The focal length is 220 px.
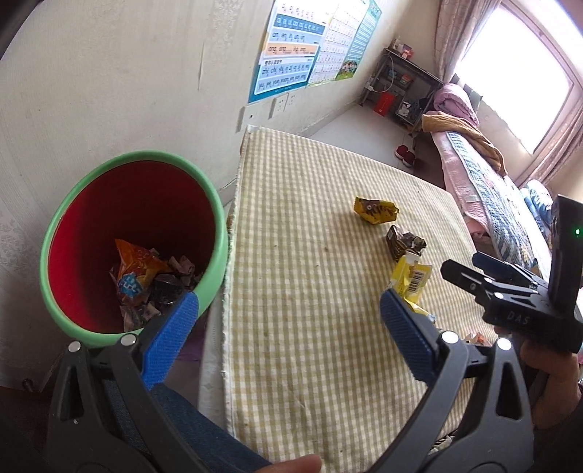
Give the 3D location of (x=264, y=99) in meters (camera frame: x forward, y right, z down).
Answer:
(0.642, -0.082, -0.417)

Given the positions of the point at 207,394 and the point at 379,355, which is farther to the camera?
the point at 379,355

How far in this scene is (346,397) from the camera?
182mm

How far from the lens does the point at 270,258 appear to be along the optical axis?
25.7 centimetres

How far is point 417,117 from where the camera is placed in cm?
192.8

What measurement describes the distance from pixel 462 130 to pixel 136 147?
1.701 m

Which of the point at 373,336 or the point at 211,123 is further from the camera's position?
the point at 211,123

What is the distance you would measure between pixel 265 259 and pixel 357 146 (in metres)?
1.443

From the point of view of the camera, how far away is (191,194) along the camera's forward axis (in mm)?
271

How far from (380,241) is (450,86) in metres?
2.396

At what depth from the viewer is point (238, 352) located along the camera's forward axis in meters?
0.187

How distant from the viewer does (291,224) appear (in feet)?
0.954

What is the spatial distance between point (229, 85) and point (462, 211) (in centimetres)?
76.2

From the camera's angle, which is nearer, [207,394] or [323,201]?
[207,394]

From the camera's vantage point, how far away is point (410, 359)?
6.8 centimetres

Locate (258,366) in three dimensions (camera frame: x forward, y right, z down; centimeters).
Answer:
(18.4, -3.0, 13.2)

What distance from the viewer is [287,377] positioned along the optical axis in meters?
0.183

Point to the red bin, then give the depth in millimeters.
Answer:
(132, 237), 330 millimeters
